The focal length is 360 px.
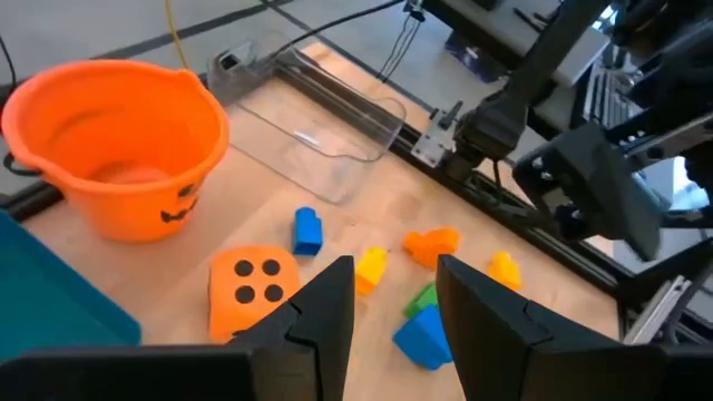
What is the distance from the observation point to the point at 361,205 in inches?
21.24

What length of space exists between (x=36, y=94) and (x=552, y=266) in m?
0.707

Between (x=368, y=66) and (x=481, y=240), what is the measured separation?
2181 mm

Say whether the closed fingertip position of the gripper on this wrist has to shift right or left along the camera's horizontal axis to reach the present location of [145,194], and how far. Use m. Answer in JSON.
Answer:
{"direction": "left", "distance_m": 0.182}

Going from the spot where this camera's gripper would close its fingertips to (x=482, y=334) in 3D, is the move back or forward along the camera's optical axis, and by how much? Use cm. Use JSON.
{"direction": "back", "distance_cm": 3.6}

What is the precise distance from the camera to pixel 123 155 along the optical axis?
408 millimetres

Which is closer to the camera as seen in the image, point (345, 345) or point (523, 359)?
point (523, 359)

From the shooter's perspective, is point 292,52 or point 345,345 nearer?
point 345,345

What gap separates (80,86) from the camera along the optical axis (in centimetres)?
33.9

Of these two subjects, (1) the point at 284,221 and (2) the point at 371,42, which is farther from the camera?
(2) the point at 371,42

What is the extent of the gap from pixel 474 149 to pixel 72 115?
52.4 cm

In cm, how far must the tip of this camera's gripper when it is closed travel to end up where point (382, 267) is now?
34.4

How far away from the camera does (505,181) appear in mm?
703

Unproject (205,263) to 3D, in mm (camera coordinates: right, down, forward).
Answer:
(-172, 66, 401)

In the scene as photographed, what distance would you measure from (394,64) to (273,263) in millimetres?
2547

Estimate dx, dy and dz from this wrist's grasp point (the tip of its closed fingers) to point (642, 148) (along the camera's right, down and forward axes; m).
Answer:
(0.131, -0.047, 0.069)

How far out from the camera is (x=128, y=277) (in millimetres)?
363

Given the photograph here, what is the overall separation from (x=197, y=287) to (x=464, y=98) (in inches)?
105.46

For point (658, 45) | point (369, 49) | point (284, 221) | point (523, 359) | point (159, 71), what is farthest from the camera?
point (369, 49)

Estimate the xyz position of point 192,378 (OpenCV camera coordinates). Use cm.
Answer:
(-1.6, 1.7, 3.5)

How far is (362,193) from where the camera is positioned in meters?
0.555

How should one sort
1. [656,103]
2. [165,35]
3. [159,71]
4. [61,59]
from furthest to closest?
[165,35], [61,59], [159,71], [656,103]

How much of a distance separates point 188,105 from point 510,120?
43.3 cm

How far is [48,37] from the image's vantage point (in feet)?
5.301

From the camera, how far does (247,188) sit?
0.481 m

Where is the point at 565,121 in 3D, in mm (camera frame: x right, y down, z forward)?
(477, -191, 829)

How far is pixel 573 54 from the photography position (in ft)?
2.938
